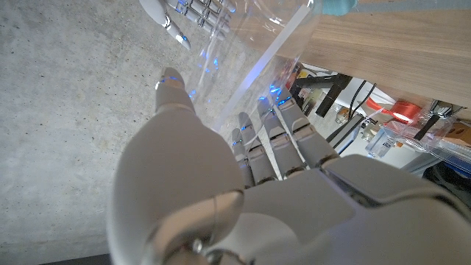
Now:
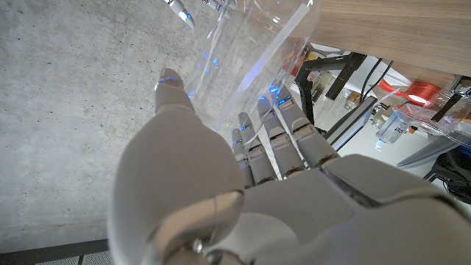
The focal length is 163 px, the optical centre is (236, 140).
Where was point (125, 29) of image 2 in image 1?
[121, 44]
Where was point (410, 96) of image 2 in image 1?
[394, 114]
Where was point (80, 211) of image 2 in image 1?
[65, 227]
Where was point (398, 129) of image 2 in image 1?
[386, 144]
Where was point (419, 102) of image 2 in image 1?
[403, 120]
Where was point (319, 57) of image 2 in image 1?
[309, 74]
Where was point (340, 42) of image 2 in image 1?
[328, 64]
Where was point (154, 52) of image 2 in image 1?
[149, 67]
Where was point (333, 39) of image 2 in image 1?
[321, 61]
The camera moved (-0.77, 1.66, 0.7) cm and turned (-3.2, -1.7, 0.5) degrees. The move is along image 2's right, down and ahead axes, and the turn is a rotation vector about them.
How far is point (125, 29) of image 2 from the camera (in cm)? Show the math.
Match in image 1: (121, 44)
Lens distortion: small, but non-square pixels can throw off triangulation
Estimated depth ≈ 64.3 cm
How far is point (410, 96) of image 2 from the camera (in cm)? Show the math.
Match in image 1: (394, 114)
Lens distortion: small
Corrected for the turn = (394, 114) rotated by (3.2, 1.7, -0.5) degrees = (405, 102)
Disparity in y = 102 - 96 = 6 px, too small to triangulate
Estimated depth ≈ 61.9 cm
